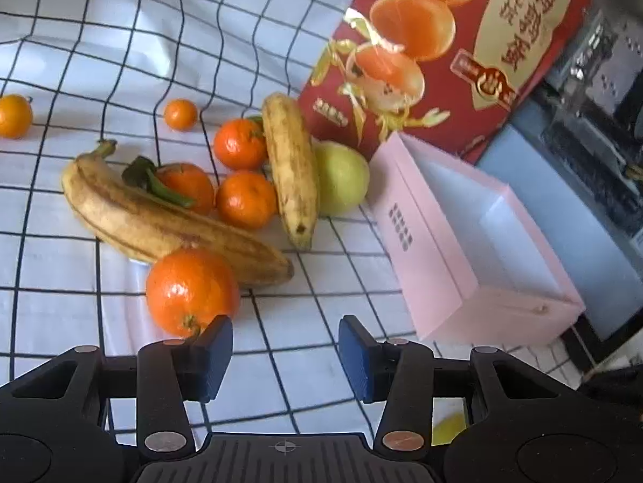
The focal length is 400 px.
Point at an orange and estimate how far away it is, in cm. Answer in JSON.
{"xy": [192, 292], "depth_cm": 18.1}
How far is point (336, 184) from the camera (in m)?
0.31
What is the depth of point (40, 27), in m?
0.28
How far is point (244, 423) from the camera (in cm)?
18.7
